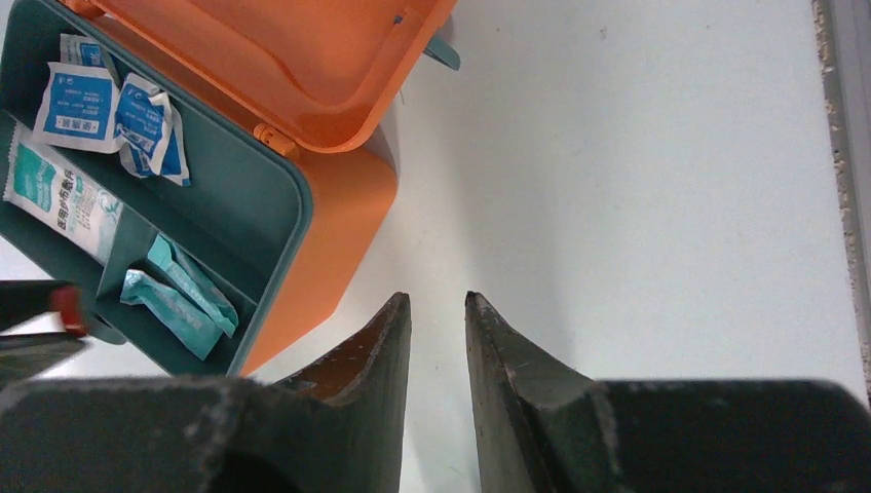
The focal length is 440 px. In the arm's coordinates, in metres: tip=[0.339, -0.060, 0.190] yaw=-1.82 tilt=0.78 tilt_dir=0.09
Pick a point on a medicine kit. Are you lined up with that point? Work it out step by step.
Medicine kit: at (279, 72)
Going straight down, the gripper lands at: (516, 234)
Gap right in the picture ≈ -0.109 m
Gap up in the picture ≈ 0.094 m
Picture right, in the arm's axes = (cos(yaw), sin(yaw)) = (cos(-1.82), sin(-1.82)) = (-0.247, -0.969)
Picture up, in the arm's axes = (-sin(yaw), cos(yaw)) = (0.969, -0.247)
Move = gap right · picture right + gap up · picture up = -0.109 · (-0.247, -0.969) + 0.094 · (0.969, -0.247) = (0.118, 0.082) m
Target = tip + move = (0.339, -0.060) + (0.118, 0.082) = (0.457, 0.022) m
Length of the move = √(0.118² + 0.082²) = 0.144 m
Lined up (within 0.02 m)? 0.144 ≥ 0.02, so no
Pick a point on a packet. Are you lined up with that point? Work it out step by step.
Packet: at (180, 315)
Going straight down, the gripper lands at: (516, 234)
Gap right in the picture ≈ -0.193 m
Gap up in the picture ≈ -0.047 m
Picture right, in the arm's axes = (cos(yaw), sin(yaw)) = (cos(-1.82), sin(-1.82)) = (-0.247, -0.969)
Picture up, in the arm's axes = (-sin(yaw), cos(yaw)) = (0.969, -0.247)
Move = gap right · picture right + gap up · picture up = -0.193 · (-0.247, -0.969) + (-0.047) · (0.969, -0.247) = (0.002, 0.199) m
Target = tip + move = (0.339, -0.060) + (0.002, 0.199) = (0.341, 0.139) m
Length of the move = √(0.002² + 0.199²) = 0.199 m
Lined up (within 0.02 m)? 0.199 ≥ 0.02, so no
